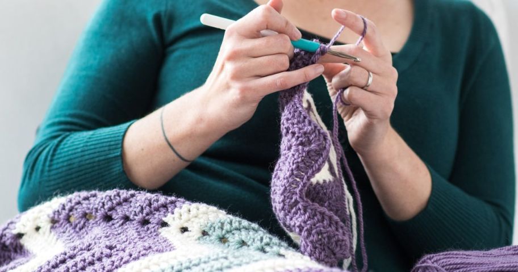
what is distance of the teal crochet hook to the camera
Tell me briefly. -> 0.761 metres, roughly.
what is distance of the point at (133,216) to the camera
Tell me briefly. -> 0.759 metres, roughly.
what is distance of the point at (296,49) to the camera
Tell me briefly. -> 0.783 metres, roughly.
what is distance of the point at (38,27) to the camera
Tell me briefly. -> 1.031 metres, roughly.
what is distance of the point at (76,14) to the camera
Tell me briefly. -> 1.084 metres, roughly.
